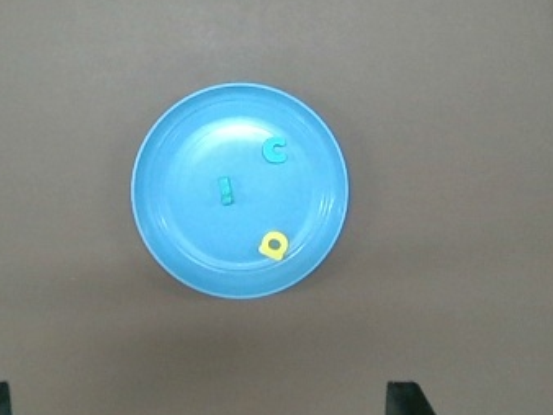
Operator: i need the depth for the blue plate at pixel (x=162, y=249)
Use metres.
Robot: 0.586 m
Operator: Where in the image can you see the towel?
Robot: no towel in this image
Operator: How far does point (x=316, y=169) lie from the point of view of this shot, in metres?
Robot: 0.594 m
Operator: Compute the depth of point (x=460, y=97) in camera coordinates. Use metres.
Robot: 0.606 m
